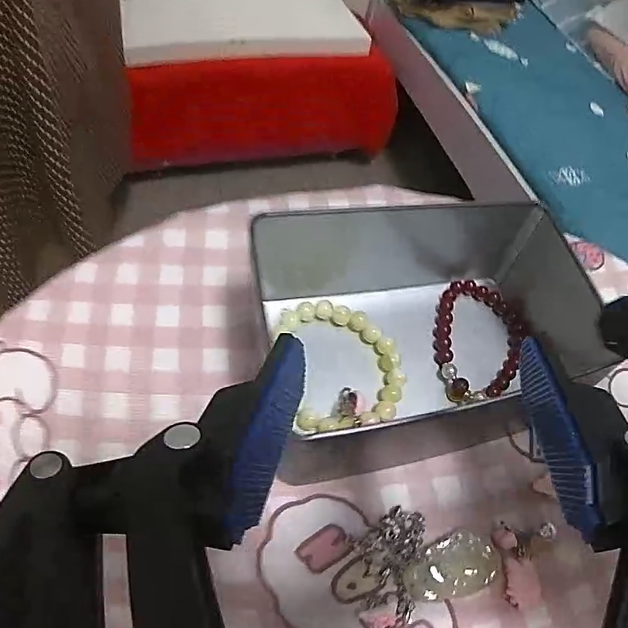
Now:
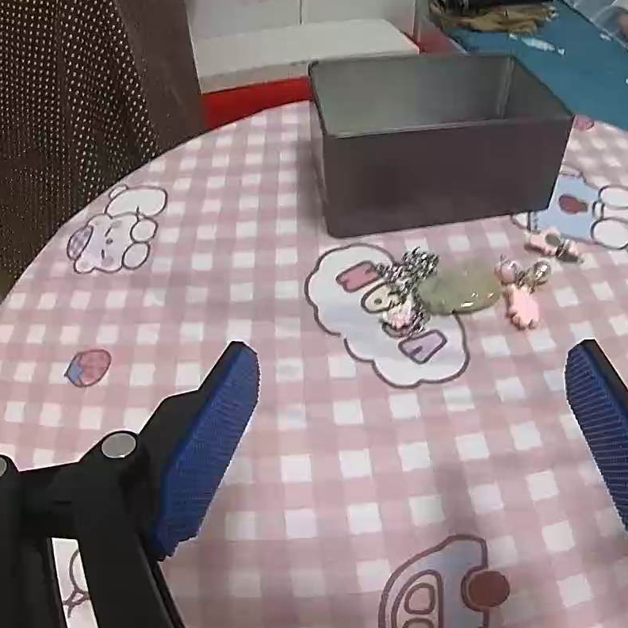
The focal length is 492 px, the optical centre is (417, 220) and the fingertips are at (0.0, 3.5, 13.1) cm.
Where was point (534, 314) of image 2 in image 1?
[534, 592]
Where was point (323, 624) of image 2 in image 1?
out of view
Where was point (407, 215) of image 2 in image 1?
[380, 447]
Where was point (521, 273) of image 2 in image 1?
[522, 539]
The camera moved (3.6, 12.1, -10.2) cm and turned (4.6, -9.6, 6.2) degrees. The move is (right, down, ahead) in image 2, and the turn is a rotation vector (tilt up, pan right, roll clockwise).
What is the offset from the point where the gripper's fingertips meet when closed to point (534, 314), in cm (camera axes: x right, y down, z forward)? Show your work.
In image 1: (534, 592)
Lens distortion: too large to triangulate
Depth by eye ≈ 24.4 cm
Right of the camera ≈ 6.0 cm
Down from the camera ≈ 4.8 cm
Offset = (right, down, depth) − fingertips = (6.0, 4.8, 24.4) − (0.0, 3.5, 13.1) = (6.0, 1.3, 11.3) cm
Would the fingertips close on that exact spot? no
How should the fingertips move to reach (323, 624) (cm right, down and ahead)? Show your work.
In image 1: out of view, so can't triangulate
Depth by eye ≈ 13.0 cm
Right of the camera ≈ -3.4 cm
Down from the camera ≈ 14.6 cm
Offset = (right, down, depth) − fingertips = (-3.4, 14.6, 13.0) − (0.0, 3.5, 13.1) = (-3.4, 11.1, -0.1) cm
Would the fingertips close on that exact spot? no
